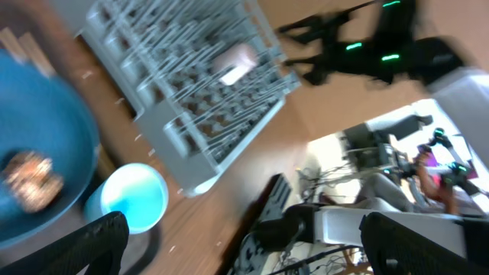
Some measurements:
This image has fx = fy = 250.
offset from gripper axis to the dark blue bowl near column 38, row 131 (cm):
left by 25.8, down by 5.4
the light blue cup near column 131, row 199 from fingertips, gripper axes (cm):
left by 15.6, down by 15.0, forward by 19.2
